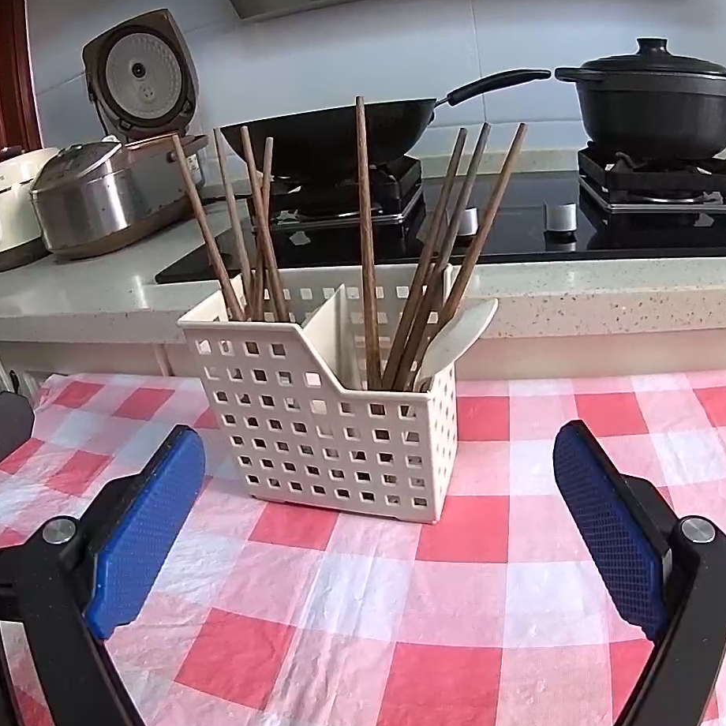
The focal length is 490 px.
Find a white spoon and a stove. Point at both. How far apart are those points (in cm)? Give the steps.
White spoon: pixel (458, 334), depth ≈ 25.1 cm
Stove: pixel (721, 221), depth ≈ 47.7 cm
Difference across the image ≈ 38.8 cm
Depth difference = 47.7 - 25.1 = 22.6 cm
Distance = √(difference across the image² + depth difference²) = √(38.8² + 22.6²) = 44.9 cm
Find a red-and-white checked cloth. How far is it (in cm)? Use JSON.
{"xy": [304, 656], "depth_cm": 20.9}
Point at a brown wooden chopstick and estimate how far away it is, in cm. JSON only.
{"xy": [221, 278], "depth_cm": 30.5}
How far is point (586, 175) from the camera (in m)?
0.68
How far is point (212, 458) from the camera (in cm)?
37.9
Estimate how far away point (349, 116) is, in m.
0.53
